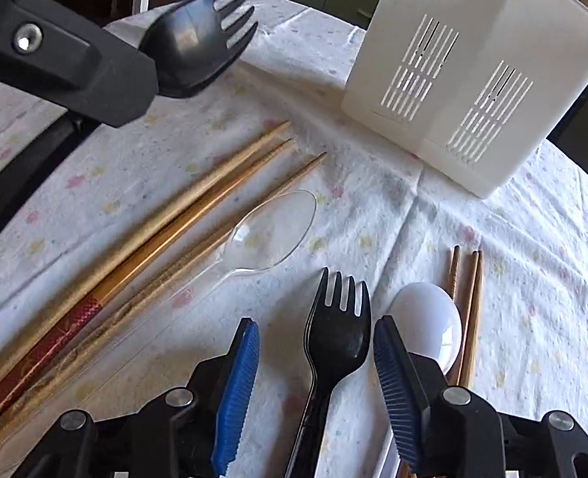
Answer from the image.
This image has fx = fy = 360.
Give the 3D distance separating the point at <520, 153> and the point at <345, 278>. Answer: 15.0 cm
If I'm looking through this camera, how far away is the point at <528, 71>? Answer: 16.4 cm
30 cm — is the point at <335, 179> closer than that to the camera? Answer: yes
